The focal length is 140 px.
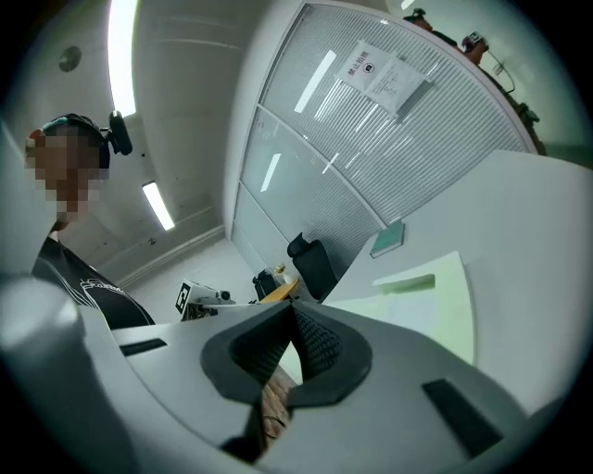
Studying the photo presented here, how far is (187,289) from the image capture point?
20.3 centimetres

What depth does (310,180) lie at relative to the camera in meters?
1.175

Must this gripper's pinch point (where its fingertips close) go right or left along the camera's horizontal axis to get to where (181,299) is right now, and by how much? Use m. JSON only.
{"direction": "left", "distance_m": 0.204}

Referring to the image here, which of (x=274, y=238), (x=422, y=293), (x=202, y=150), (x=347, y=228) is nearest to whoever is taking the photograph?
(x=422, y=293)

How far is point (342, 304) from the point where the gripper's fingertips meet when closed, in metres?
0.495

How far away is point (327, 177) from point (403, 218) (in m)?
0.631

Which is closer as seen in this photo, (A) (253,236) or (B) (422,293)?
(B) (422,293)

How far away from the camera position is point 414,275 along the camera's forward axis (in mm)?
257

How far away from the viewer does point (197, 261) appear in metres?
3.213

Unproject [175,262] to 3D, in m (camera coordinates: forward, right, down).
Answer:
(2.960, -3.161, 0.764)

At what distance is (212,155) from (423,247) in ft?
10.283

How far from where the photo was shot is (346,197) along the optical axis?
3.364 ft

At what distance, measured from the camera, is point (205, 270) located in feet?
10.486

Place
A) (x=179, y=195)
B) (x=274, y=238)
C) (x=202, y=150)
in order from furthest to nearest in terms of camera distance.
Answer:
1. (x=179, y=195)
2. (x=202, y=150)
3. (x=274, y=238)

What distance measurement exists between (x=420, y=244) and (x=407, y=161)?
0.540m

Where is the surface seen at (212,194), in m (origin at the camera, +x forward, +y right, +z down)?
(3.092, -2.063, -0.950)

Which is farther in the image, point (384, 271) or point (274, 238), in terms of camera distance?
point (274, 238)

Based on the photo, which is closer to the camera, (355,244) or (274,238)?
(355,244)

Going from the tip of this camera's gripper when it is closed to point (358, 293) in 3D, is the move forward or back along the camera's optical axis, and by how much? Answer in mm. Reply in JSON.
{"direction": "forward", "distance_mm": 391}

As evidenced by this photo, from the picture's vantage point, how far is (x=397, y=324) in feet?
0.785

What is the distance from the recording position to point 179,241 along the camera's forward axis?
3220mm

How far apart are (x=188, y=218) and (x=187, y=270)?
1.336 metres

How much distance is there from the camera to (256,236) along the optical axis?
244.0 cm

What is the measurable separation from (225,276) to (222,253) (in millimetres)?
643

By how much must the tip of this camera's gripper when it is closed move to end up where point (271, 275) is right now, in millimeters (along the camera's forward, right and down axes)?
(2663, -512, 809)

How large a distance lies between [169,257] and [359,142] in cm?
410.9

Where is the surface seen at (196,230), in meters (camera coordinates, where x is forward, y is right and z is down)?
(3.484, -2.817, -0.067)
